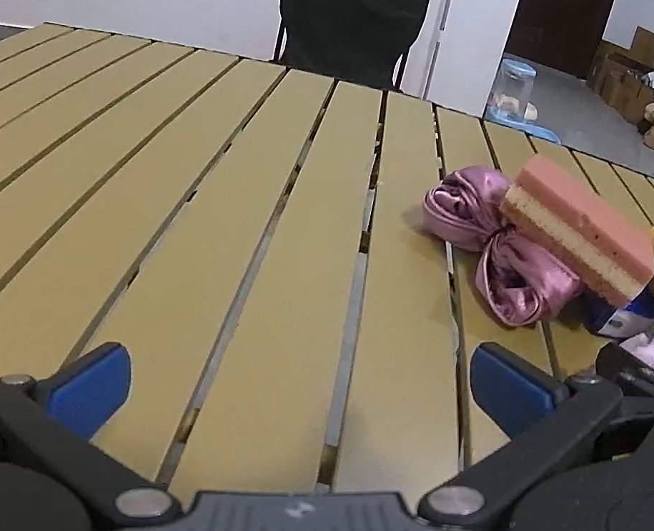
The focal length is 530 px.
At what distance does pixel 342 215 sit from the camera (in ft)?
1.205

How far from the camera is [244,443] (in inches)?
8.25

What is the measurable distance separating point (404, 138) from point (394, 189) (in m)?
0.115

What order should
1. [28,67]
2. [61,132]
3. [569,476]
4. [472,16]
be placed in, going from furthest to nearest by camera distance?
1. [472,16]
2. [28,67]
3. [61,132]
4. [569,476]

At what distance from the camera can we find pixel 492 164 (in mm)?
510

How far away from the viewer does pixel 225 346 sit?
0.822 ft

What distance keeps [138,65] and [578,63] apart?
403.2 cm

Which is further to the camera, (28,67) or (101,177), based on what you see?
(28,67)

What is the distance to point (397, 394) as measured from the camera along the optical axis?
0.818 feet

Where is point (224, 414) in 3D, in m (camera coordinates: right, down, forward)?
(-0.043, 0.064, 0.219)

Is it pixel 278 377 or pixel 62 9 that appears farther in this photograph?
pixel 62 9

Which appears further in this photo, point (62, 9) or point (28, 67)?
point (62, 9)

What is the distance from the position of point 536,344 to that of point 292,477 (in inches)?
6.73

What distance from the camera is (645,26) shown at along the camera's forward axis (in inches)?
131.98

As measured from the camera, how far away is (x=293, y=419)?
0.225 meters

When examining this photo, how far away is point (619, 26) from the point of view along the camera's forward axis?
3.405 metres

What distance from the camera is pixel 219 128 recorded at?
43.9 centimetres

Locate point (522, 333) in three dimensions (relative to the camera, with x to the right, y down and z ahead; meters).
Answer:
(0.117, 0.042, 0.303)

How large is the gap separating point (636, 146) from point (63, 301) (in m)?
3.176

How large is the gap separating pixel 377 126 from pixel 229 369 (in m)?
0.351

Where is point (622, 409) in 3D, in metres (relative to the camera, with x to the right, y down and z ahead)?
(0.058, 0.029, 0.091)

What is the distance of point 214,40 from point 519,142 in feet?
4.887

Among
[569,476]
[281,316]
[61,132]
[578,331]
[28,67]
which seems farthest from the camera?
[28,67]
